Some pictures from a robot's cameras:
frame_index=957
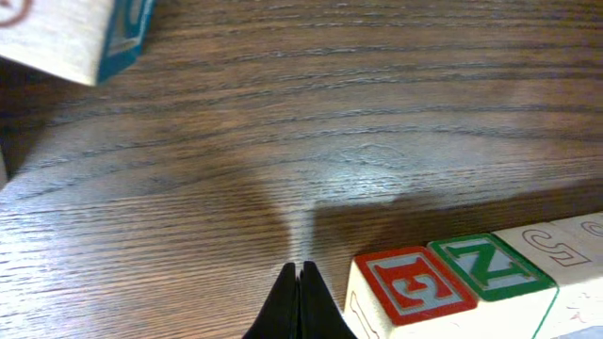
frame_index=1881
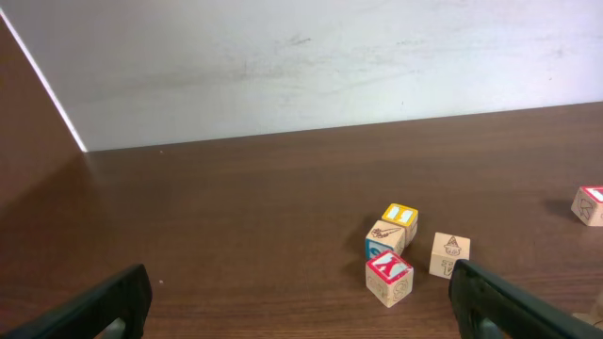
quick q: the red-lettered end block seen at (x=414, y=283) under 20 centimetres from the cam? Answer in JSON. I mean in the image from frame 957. {"result": true}
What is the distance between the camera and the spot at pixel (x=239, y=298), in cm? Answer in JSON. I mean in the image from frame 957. {"result_cm": 10.4}
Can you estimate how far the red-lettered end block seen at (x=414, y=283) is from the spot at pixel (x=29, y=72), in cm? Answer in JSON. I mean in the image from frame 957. {"result_cm": 11.3}
